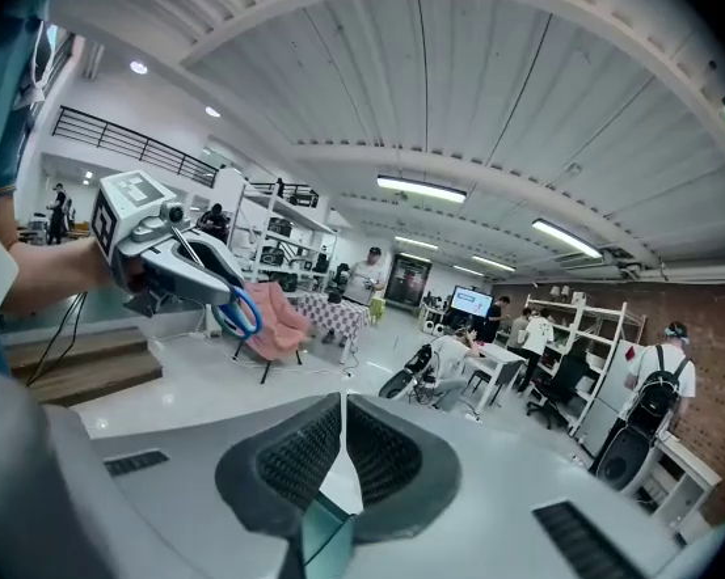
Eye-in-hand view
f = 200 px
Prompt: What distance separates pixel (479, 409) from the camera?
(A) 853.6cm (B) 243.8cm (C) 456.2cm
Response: (B) 243.8cm

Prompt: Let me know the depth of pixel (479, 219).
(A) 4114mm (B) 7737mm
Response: (A) 4114mm

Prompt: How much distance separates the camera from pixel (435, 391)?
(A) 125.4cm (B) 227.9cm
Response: (B) 227.9cm

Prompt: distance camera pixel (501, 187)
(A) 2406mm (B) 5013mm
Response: (A) 2406mm

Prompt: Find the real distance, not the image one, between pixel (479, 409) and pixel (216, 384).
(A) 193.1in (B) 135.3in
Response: (B) 135.3in

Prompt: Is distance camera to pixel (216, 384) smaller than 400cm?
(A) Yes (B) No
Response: (A) Yes

